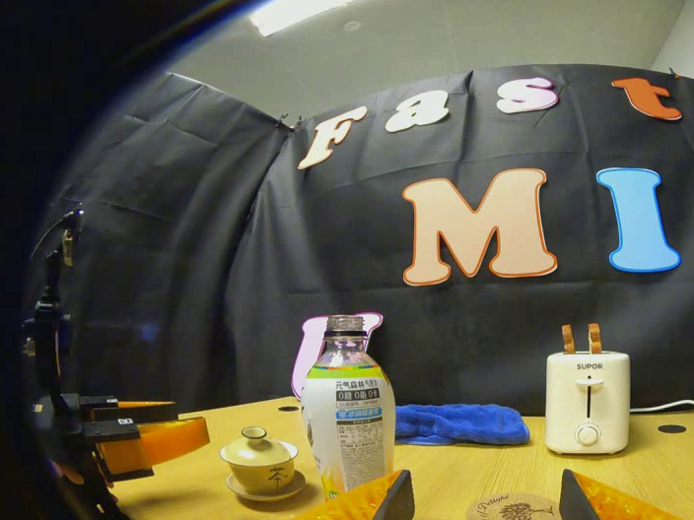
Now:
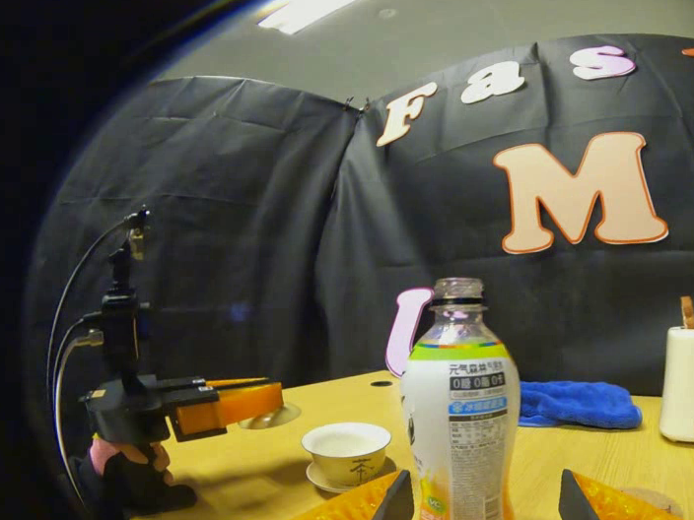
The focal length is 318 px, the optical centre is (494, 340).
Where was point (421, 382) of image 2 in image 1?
[315, 396]
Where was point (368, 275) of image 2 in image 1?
[276, 301]
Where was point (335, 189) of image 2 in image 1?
[252, 211]
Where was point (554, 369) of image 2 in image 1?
[450, 393]
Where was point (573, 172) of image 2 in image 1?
[474, 208]
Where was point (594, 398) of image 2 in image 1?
[485, 418]
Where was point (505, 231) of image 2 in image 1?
[406, 264]
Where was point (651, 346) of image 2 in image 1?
[537, 370]
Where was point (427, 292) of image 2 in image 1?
[327, 322]
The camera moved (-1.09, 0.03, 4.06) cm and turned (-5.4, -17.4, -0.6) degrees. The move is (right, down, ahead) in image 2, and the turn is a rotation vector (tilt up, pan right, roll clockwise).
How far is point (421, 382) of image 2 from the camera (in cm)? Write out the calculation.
Match in image 1: (315, 396)
Lens distortion: too large to triangulate
Depth by eye ≈ 12.5 cm
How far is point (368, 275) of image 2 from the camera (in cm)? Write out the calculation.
Match in image 1: (276, 301)
Lens distortion: too large to triangulate
Depth by eye ≈ 80.8 cm
